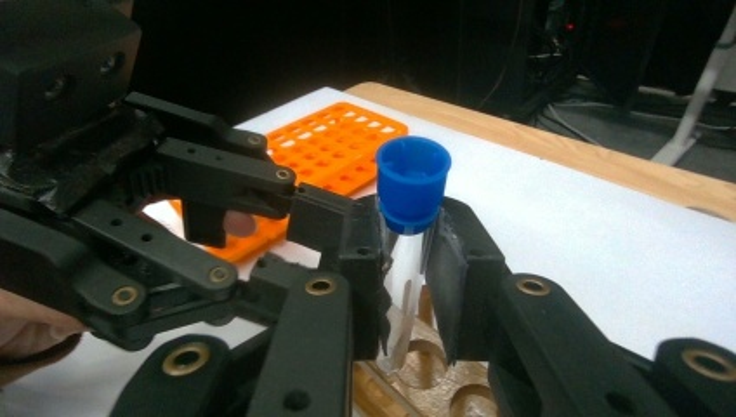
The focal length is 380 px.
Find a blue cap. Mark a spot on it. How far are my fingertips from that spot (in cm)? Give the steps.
Where the fingertips would meet: at (397, 230), depth ≈ 11.2 cm
Blue cap: at (412, 160), depth ≈ 7.3 cm
Forward = object depth - fingertip depth = 7.3 - 11.2 = -3.9 cm
Right of the fingertips ≈ 0.0 cm
Down from the fingertips ≈ -1.6 cm
Distance = √(forward² + right² + down²) = √((-3.9)² + 0.0² + (-1.6)²) = 4.2 cm
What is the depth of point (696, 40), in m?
1.642
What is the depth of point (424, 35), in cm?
155.8
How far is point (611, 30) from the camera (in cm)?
159.1
